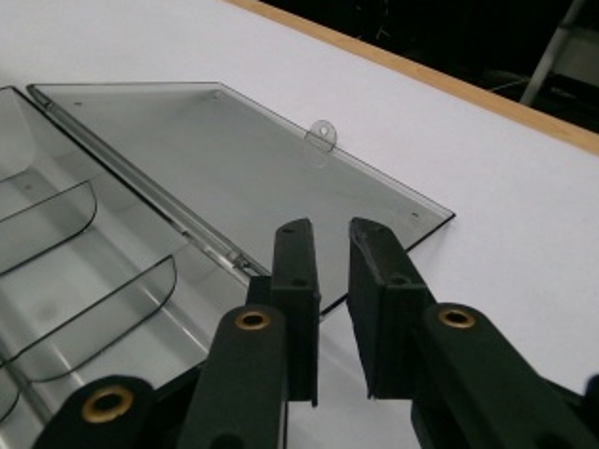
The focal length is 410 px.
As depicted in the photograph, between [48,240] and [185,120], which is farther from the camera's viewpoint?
[185,120]

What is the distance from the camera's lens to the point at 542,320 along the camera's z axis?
177 millimetres

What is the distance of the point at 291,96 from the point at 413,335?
248 mm

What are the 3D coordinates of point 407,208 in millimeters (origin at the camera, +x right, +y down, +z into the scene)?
(57, -9, 218)

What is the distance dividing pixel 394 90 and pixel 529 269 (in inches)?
6.73

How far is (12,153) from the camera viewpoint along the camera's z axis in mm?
201

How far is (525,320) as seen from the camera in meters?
0.176

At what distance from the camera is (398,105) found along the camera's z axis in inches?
11.62

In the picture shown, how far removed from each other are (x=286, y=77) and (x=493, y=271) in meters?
0.204

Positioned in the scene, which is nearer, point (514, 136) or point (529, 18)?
point (514, 136)

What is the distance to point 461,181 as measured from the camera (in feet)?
0.784

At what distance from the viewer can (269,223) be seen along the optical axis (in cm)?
19.9

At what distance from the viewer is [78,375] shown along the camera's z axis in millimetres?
141

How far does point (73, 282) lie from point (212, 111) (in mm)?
141

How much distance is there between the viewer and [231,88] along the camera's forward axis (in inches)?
11.47

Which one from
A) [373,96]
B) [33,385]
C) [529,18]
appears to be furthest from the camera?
[529,18]

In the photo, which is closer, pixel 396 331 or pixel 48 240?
pixel 396 331

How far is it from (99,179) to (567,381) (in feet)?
0.662

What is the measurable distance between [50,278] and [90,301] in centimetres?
2.2

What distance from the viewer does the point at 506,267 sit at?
0.196 m

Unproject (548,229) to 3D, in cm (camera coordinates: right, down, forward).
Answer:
(13.1, 0.2, 21.7)

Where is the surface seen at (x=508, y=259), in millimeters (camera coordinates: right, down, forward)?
(101, 17, 200)

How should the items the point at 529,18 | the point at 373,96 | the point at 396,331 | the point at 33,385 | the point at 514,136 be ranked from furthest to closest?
the point at 529,18 → the point at 373,96 → the point at 514,136 → the point at 33,385 → the point at 396,331
